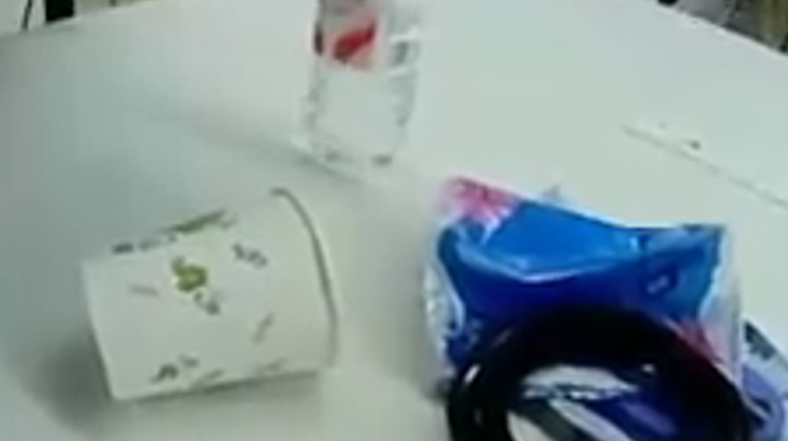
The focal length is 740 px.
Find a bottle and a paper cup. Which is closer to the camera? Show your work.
Bottle: pixel (372, 8), depth ≈ 35.0 cm
Paper cup: pixel (215, 302), depth ≈ 24.3 cm
Comparison: 24.3 < 35.0
Closer: paper cup
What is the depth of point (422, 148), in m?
0.459
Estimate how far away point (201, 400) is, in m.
0.273
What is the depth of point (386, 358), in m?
0.300
